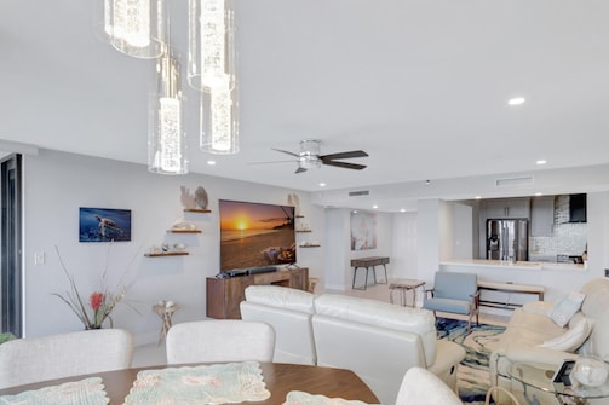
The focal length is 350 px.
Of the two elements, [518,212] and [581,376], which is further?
[518,212]

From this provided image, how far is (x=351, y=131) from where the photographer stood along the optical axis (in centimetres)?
322

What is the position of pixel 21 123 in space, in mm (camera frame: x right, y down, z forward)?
(-2395, -663, 2821)

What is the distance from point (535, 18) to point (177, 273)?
4.72 m

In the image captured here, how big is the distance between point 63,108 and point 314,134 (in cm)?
205

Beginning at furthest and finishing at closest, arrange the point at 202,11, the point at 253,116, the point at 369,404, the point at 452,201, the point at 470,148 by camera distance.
the point at 452,201, the point at 470,148, the point at 253,116, the point at 369,404, the point at 202,11

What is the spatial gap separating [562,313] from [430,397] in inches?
153

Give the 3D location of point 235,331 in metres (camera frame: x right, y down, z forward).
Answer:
(-0.38, 0.71, 1.86)

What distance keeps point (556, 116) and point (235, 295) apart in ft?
14.4

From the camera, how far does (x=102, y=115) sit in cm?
270

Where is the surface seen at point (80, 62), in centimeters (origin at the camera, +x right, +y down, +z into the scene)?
(-123, -77, 186)

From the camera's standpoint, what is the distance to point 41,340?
5.04ft

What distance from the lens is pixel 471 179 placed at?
5.79m

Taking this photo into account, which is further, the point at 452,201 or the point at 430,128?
the point at 452,201

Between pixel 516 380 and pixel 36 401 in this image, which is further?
pixel 516 380

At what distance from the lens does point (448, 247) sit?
698 centimetres

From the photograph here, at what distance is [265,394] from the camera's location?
1301 millimetres

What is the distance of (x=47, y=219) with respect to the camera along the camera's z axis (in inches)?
144

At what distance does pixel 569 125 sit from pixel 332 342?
268 centimetres

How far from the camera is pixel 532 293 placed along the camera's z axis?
221 inches

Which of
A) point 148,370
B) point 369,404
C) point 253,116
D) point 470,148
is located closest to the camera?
point 369,404

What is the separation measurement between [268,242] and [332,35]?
489 cm

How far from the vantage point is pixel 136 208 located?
449 centimetres
